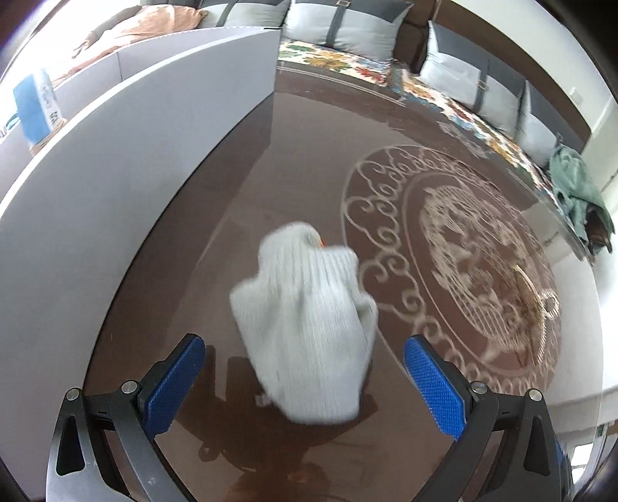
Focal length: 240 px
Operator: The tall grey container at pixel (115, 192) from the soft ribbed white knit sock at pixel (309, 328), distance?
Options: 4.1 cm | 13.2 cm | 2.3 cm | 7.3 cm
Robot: 13.2 cm
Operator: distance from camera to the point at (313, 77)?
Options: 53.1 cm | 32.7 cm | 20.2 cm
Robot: 32.7 cm
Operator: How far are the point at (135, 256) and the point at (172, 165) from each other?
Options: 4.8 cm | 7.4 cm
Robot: 7.4 cm
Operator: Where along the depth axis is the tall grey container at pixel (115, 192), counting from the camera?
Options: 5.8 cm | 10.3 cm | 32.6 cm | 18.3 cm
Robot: 10.3 cm
